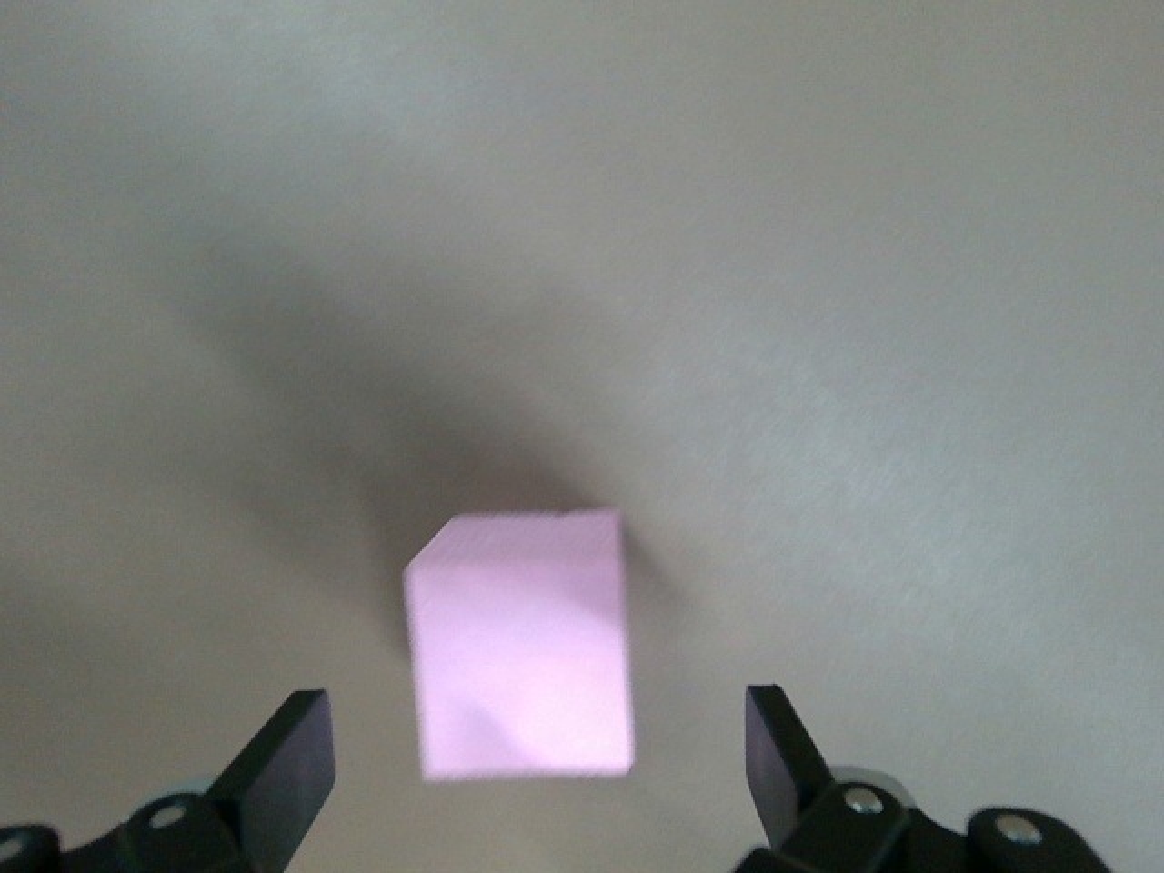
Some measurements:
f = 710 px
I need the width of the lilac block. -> 61 mm.
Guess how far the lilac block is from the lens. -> 198 mm.
